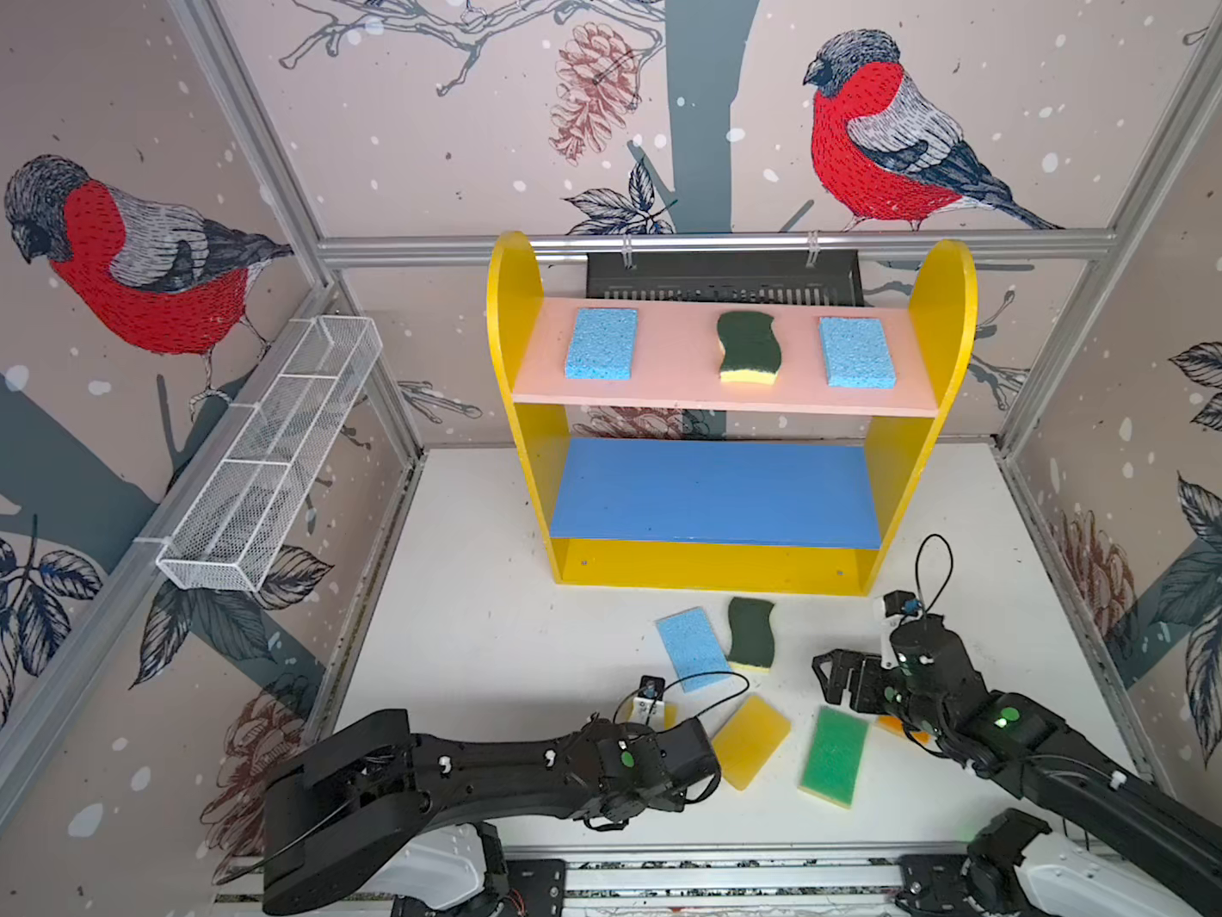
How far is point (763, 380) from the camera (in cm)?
73.2
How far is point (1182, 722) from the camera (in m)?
0.842
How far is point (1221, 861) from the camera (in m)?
0.451
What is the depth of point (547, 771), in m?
0.533
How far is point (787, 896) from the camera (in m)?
0.756
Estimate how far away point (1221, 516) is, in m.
0.766
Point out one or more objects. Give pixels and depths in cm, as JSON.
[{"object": "aluminium base rail", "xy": [583, 889], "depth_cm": 76.2}, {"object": "yellow shelf unit", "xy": [749, 512], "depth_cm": 96.1}]
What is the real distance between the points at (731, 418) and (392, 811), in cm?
93.9
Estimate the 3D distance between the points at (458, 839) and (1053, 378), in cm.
116.9
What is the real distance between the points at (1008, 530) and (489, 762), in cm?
97.8
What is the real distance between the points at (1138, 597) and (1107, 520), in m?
0.125
